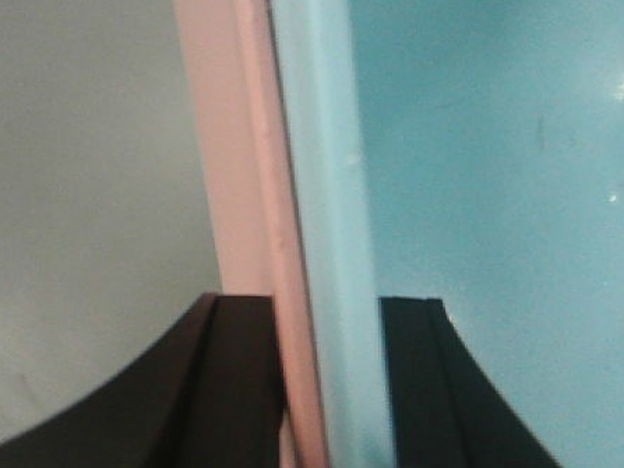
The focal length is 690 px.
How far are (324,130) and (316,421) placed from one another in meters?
0.04

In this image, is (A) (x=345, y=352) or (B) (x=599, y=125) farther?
(B) (x=599, y=125)

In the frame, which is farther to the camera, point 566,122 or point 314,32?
point 566,122

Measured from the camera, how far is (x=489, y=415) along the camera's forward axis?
0.287ft

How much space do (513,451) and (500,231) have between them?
131 millimetres

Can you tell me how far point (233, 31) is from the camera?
103 mm

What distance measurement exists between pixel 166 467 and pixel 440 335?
4.4cm

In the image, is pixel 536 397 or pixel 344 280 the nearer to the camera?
pixel 344 280

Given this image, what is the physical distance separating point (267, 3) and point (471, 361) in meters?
0.06

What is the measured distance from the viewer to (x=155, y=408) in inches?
3.26

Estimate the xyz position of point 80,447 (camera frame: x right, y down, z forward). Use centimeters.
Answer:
(-2.4, 2.2, 7.3)

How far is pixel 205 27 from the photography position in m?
0.15

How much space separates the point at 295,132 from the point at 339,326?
2.7 cm

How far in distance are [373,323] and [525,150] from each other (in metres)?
0.13

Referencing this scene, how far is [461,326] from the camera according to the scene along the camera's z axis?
20.6 cm

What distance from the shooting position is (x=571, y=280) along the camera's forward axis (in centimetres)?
20.8

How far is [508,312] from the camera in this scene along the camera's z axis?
20.8cm

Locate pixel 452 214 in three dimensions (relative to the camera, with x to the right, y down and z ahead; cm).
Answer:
(4.3, -0.6, 20.9)

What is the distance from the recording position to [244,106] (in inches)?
4.11

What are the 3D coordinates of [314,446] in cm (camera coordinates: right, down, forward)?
(0.0, 2.8, 9.4)

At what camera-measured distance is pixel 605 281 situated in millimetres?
209
